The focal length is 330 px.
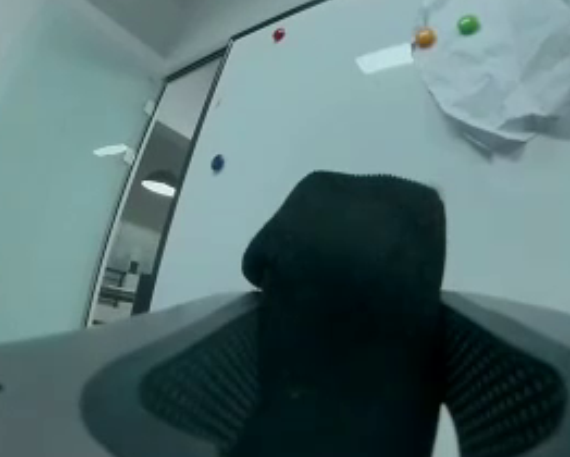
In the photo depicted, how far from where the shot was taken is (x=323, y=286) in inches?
4.00

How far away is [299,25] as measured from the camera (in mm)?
589

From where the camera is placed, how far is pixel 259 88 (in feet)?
1.96

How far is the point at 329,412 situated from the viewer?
0.314 feet

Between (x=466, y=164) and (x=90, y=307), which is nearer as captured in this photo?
(x=466, y=164)

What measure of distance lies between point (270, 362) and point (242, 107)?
580 mm

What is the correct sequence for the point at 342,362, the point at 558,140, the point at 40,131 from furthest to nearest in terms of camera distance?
the point at 40,131 → the point at 558,140 → the point at 342,362

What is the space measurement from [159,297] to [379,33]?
0.58 metres

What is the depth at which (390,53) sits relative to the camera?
41.6 centimetres

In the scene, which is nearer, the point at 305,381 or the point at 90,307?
the point at 305,381

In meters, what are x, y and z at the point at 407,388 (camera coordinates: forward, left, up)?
(0.095, -0.035, -0.049)

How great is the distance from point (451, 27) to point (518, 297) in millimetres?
352

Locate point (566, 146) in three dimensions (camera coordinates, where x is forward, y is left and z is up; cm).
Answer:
(24.2, -27.0, 6.4)

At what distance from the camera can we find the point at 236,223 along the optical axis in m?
0.52

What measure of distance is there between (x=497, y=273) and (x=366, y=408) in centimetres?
24.1

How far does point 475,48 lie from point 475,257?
0.846 feet

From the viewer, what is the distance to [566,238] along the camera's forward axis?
0.763 ft

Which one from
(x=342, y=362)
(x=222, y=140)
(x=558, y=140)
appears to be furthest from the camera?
(x=222, y=140)

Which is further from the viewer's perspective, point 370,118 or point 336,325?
point 370,118

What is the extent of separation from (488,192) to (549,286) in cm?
10.6

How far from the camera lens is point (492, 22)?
30.5 centimetres

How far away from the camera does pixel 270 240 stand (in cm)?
11.0

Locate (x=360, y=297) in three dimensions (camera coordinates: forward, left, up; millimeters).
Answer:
(100, -22, -21)
